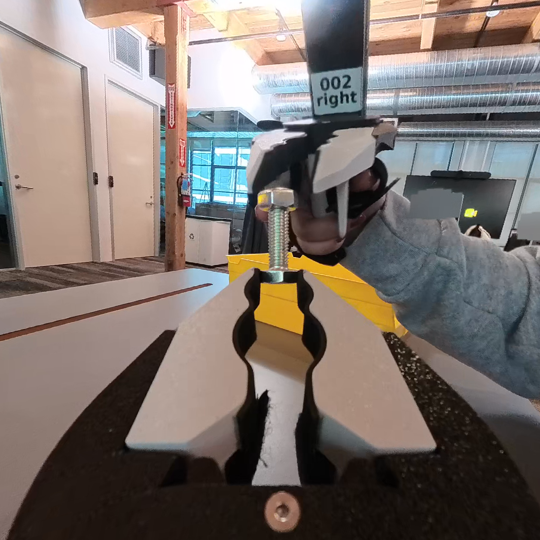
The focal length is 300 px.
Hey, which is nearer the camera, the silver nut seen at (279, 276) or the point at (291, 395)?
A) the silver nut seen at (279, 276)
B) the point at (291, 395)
A
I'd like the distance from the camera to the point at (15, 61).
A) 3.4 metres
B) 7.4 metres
A
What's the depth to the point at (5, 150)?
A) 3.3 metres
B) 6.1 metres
A
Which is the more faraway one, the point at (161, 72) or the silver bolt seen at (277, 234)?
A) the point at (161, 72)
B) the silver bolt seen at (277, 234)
A
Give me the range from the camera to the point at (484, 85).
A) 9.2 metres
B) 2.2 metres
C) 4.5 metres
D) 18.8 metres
C
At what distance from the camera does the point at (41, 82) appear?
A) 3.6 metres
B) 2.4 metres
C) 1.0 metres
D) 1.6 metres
A
